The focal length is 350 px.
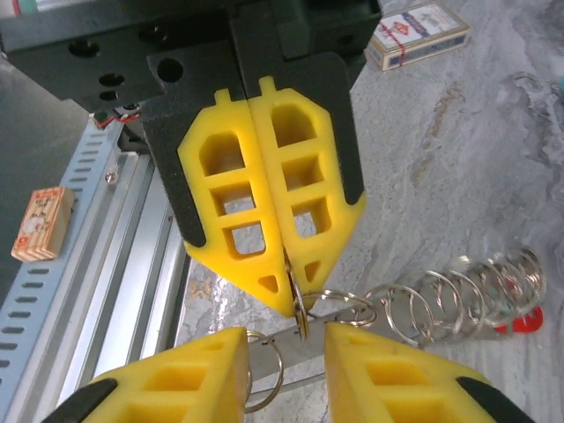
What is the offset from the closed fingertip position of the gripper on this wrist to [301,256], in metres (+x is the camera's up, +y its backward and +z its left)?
(0.023, -0.003, -0.004)

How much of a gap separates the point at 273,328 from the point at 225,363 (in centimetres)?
15.5

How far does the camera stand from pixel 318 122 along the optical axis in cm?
8.9

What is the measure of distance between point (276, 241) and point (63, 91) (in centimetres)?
7.0

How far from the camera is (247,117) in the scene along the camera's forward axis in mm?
86

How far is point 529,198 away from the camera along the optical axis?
0.242 m

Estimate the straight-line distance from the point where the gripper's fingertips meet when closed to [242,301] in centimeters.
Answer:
14.2

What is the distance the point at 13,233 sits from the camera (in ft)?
0.939

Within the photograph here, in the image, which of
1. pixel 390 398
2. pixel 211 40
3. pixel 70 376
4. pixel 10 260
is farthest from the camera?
pixel 10 260

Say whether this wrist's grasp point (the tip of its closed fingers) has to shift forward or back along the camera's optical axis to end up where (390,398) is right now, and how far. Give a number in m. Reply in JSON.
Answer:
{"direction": "back", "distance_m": 0.035}

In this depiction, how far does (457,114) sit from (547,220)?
11.1 centimetres

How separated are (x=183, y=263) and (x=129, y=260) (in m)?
0.045

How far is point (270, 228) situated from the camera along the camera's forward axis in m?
0.093

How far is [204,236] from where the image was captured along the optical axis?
0.297 ft

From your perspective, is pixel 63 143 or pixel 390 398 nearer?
pixel 390 398

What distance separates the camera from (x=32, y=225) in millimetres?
265

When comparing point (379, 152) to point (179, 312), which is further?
point (379, 152)

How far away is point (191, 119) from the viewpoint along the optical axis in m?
0.084

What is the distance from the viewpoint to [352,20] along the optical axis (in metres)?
0.096

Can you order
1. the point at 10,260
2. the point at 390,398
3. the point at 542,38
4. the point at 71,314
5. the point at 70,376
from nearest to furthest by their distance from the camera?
1. the point at 390,398
2. the point at 70,376
3. the point at 71,314
4. the point at 10,260
5. the point at 542,38

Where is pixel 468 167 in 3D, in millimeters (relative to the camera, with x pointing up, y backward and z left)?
(34, -262, -142)

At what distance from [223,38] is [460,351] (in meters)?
0.205

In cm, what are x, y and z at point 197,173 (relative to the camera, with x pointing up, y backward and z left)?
(1.0, -8.7, 2.1)

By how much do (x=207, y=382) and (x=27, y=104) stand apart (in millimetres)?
438

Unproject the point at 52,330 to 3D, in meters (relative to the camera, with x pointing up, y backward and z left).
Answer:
(-0.082, -0.238, 0.161)

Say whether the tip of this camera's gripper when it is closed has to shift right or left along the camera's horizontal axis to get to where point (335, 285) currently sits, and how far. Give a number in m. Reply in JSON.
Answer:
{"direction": "right", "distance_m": 0.033}

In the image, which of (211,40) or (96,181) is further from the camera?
(96,181)
